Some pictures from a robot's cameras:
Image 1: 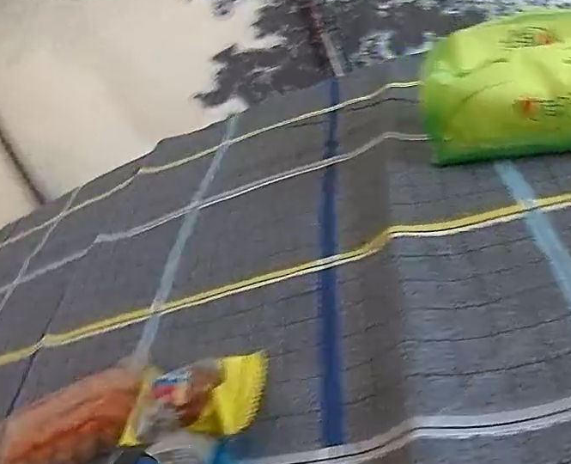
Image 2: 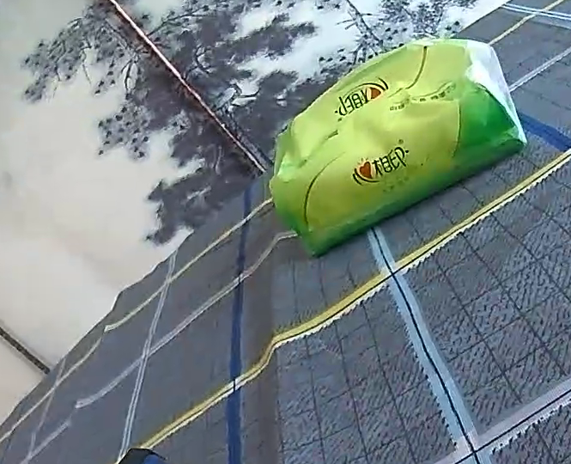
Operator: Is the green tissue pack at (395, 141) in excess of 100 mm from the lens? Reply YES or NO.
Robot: YES
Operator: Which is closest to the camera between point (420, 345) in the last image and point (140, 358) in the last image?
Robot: It looks like point (420, 345) in the last image is nearer.
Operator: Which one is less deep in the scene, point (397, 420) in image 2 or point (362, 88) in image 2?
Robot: Point (397, 420) in image 2 is in front.
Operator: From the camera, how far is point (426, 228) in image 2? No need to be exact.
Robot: Point (426, 228) in image 2 sits about 252 mm away.
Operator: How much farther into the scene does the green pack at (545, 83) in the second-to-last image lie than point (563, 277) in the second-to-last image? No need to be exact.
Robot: Close to 53 mm.
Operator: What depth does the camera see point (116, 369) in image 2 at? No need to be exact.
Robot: Point (116, 369) in image 2 sits about 427 mm away.
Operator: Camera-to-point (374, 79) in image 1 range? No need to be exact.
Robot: Depth: 459 mm.
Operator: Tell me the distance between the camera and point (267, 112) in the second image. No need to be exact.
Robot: Point (267, 112) in the second image sits about 651 mm away.
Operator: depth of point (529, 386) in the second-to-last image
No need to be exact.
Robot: It's about 157 mm away.
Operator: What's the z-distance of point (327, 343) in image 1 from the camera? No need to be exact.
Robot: Close to 217 mm.
